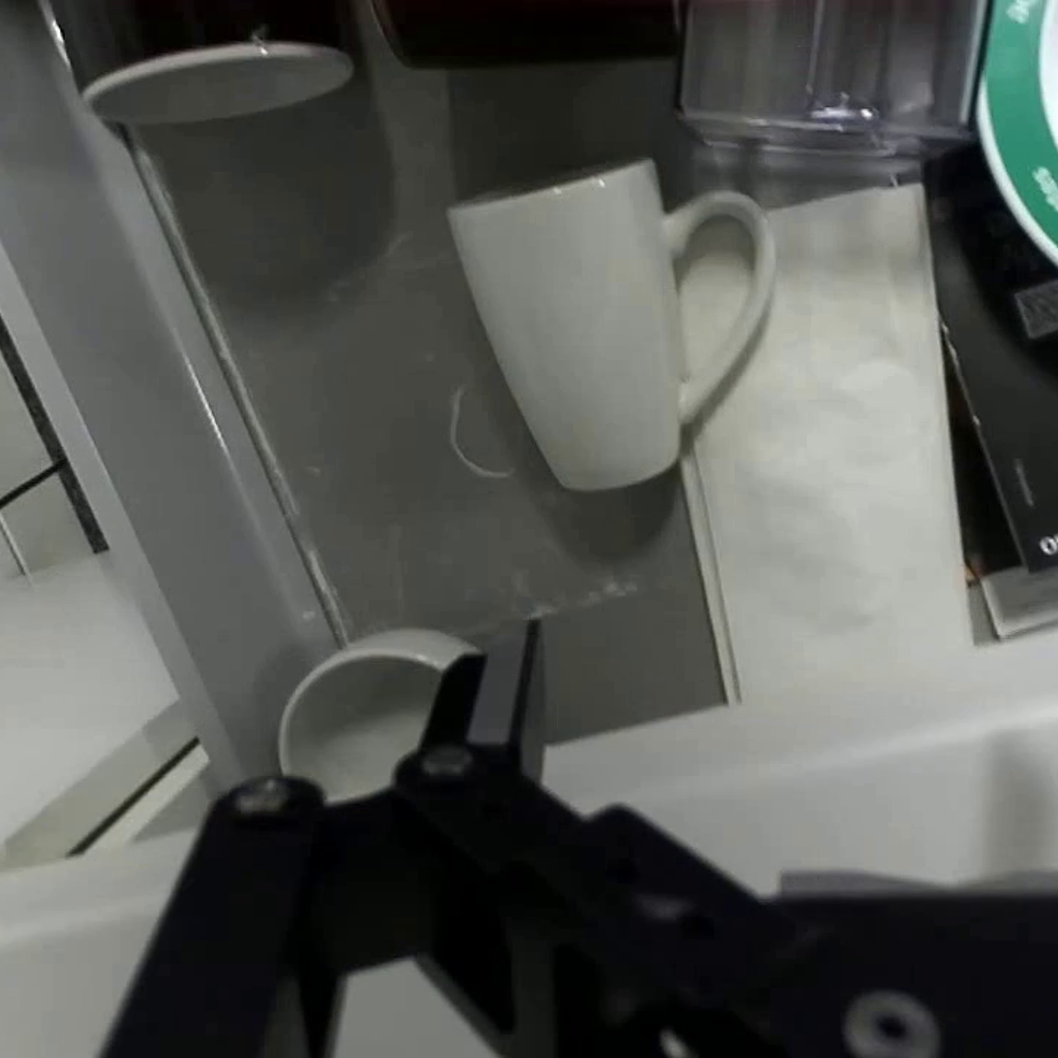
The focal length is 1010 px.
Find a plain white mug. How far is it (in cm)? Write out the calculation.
Location: (573, 244)
Opposite edges: (497, 359), (774, 270)
Size in pixels = sqrt((774 - 497)^2 + (359 - 270)^2) = 291 px
Physical size ≈ 9.8 cm
Depth = focal length * physical size / size in pixels = 1010 * 9.8 / 291 = 34.0 cm
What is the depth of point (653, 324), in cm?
33.7
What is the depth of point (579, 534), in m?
0.41
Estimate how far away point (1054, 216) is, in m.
0.30
